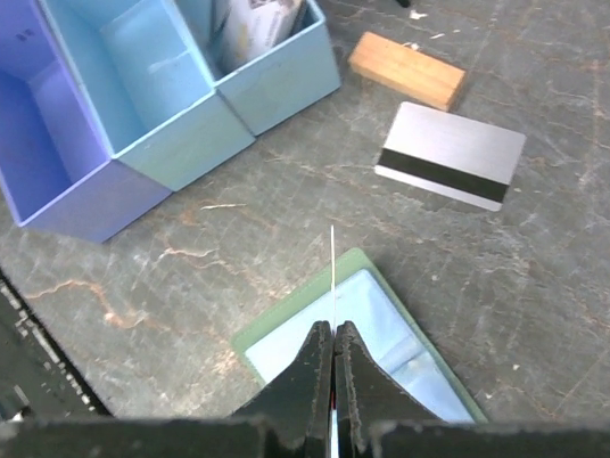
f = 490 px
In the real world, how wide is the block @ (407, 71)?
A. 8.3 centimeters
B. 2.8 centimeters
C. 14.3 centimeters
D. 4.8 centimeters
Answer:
B
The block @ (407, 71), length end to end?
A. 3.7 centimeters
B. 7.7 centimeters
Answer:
B
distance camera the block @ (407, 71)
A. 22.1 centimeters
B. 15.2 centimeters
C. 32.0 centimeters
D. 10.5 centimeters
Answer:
C
